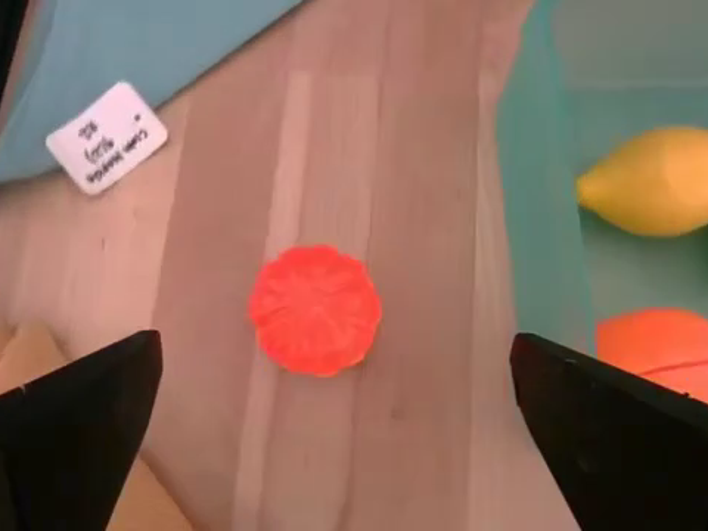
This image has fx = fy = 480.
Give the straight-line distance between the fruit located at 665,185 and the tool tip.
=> 155 mm
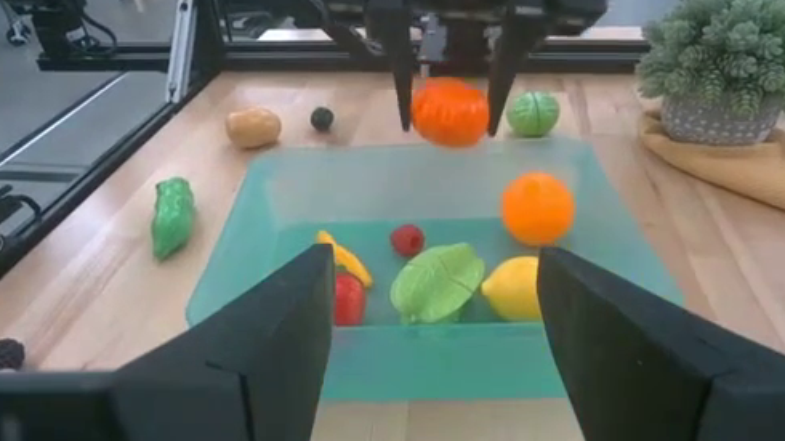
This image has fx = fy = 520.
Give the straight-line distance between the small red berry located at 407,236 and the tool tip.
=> 280 mm
